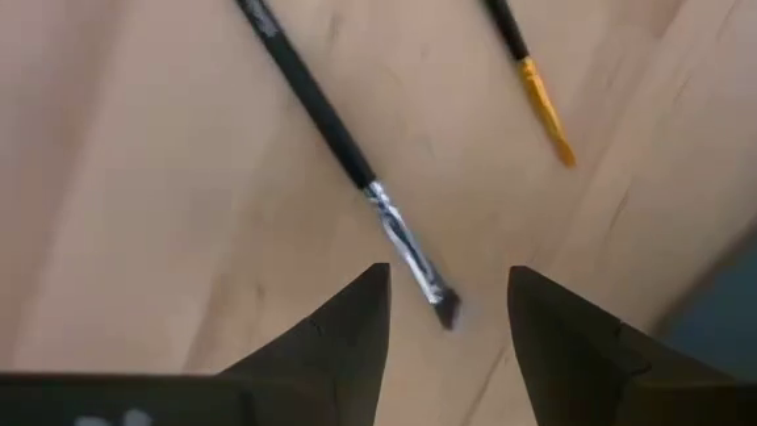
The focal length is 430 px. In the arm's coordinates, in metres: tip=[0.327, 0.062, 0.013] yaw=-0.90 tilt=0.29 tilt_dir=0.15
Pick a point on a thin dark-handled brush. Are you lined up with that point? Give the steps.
Thin dark-handled brush: at (439, 293)
Where the gripper would land: (440, 291)
Offset right in the picture ≈ 0.000 m
Offset up in the picture ≈ 0.000 m
Picture right, in the arm's axes = (cos(yaw), sin(yaw)) = (cos(-0.90), sin(-0.90)) = (0.622, -0.783)
Picture up, in the arm's axes = (-sin(yaw), cos(yaw)) = (0.783, 0.622)
Move = offset right × picture right + offset up × picture up = 0.000 × (0.622, -0.783) + 0.000 × (0.783, 0.622) = (0.000, 0.000) m
New position = tip + move = (0.327, 0.062) + (0.000, 0.000) = (0.327, 0.062) m
Length of the move = √(0.000² + 0.000²) = 0.000 m
Lined up (within 0.02 m)? 0.000 < 0.02, so yes
